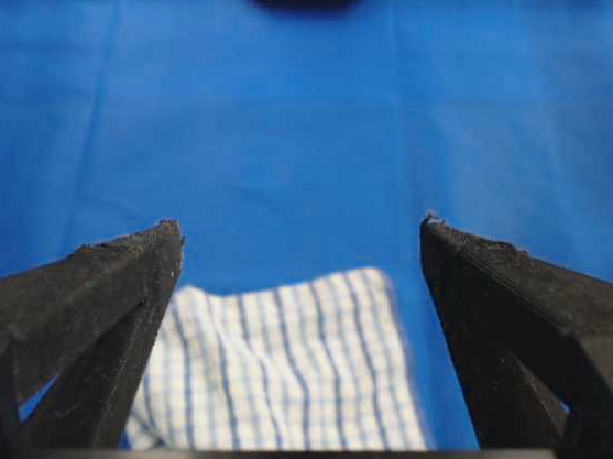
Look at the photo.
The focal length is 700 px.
Compute the depth of the blue cloth at [304, 107] in camera coordinates.

Approx. 62.9 cm.

If I'm looking through this camera, how far away is the towel at [281, 376]?

Approx. 48.3 cm.

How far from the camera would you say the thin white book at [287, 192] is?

Not in view.

Depth of pixel [190, 143] from the viewer?

Approx. 60.3 cm.

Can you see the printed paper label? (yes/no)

No.

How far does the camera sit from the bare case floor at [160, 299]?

Not in frame.

